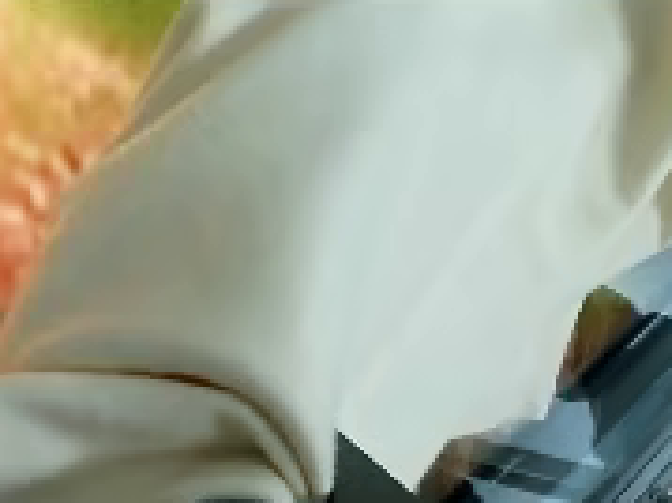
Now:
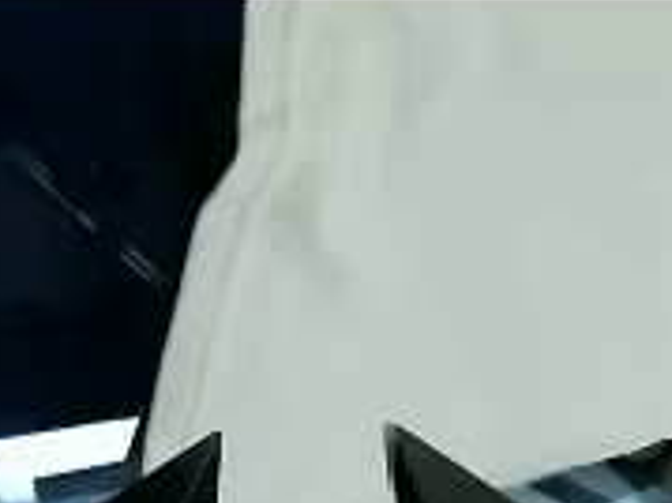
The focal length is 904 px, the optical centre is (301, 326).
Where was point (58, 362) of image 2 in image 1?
out of view
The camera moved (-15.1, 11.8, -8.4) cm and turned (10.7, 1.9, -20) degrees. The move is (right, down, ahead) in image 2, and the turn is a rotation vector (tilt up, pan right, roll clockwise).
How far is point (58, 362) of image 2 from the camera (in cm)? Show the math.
Same point in image 1: out of view, so can't triangulate
Depth by eye ~ 26.4 cm
